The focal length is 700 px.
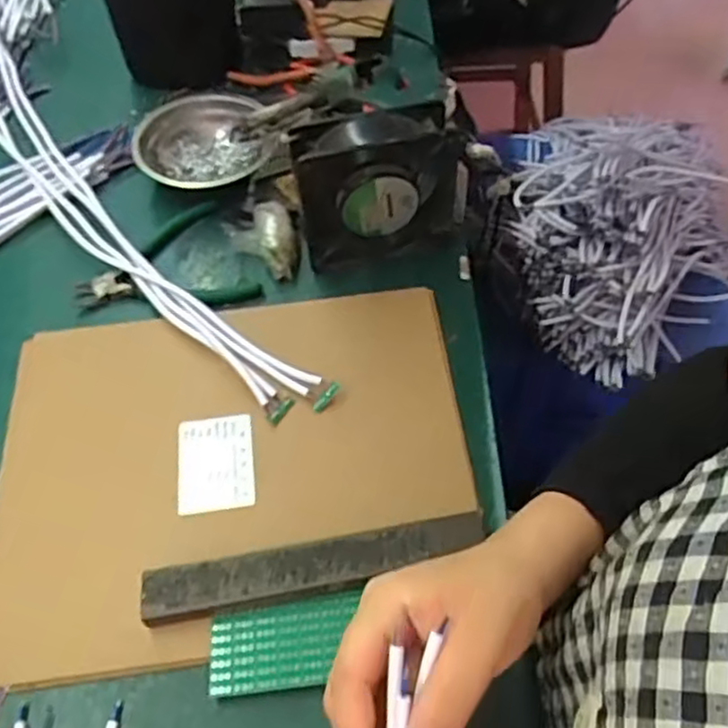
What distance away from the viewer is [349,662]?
11.65 inches

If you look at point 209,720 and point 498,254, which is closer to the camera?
point 209,720

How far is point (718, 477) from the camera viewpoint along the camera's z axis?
277 millimetres

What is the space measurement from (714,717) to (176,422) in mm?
376

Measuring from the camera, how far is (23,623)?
427 mm

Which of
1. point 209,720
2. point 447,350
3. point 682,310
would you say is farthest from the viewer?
point 682,310

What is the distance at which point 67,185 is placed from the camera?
2.099 ft

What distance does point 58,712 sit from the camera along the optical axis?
0.396m

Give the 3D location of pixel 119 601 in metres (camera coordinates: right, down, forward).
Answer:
(-0.151, 0.146, 0.434)

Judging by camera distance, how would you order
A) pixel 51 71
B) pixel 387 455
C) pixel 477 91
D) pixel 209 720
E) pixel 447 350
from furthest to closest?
pixel 477 91, pixel 51 71, pixel 447 350, pixel 387 455, pixel 209 720

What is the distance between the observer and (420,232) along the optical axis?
1.955 feet

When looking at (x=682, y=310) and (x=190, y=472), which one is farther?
(x=682, y=310)

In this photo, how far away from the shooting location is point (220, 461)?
1.586 feet

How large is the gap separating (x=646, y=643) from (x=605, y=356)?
26.57 inches

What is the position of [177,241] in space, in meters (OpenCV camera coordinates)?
(-0.167, -0.109, 0.627)

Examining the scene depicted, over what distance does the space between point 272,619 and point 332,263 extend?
0.946ft

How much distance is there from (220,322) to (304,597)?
0.221 metres

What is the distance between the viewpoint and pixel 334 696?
0.957ft

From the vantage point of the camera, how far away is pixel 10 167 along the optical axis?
0.660 meters

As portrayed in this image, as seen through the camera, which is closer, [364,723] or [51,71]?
[364,723]

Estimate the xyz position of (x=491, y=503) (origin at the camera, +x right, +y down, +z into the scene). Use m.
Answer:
(0.084, 0.092, 0.465)

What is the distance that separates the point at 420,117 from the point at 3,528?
1.353 ft

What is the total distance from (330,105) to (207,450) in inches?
14.41
